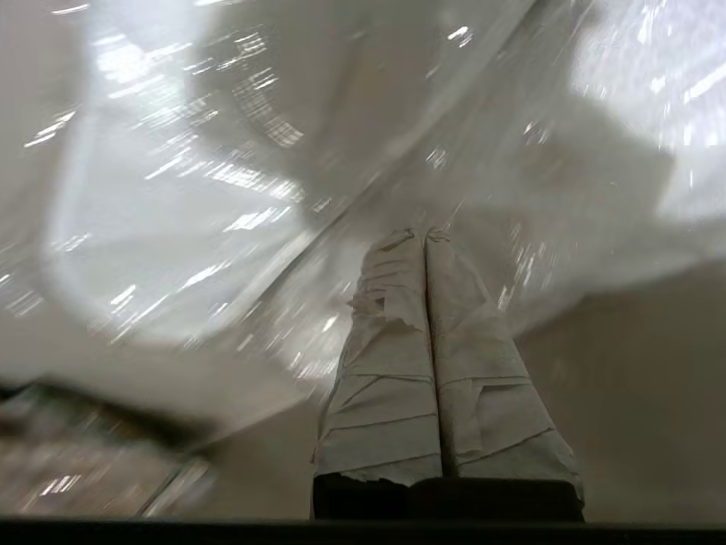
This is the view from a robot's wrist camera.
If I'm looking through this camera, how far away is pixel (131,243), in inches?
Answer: About 8.5 inches.
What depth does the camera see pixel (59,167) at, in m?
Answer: About 0.194 metres.
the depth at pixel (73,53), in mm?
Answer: About 163 millimetres.
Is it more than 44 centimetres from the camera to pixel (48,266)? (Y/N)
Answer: N.
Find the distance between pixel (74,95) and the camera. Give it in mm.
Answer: About 172 millimetres.
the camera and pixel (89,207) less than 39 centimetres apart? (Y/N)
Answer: Y.
